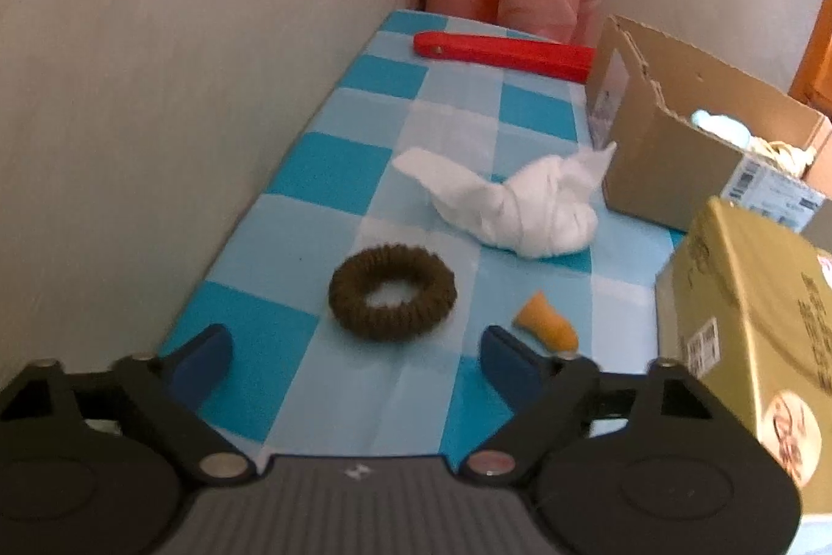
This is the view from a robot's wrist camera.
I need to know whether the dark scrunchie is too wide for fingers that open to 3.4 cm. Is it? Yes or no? Yes.
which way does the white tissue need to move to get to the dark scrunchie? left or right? Left.
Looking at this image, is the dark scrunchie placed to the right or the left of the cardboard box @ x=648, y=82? Left.
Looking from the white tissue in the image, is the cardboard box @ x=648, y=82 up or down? Up.
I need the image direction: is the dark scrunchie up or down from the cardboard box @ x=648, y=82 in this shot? Down.
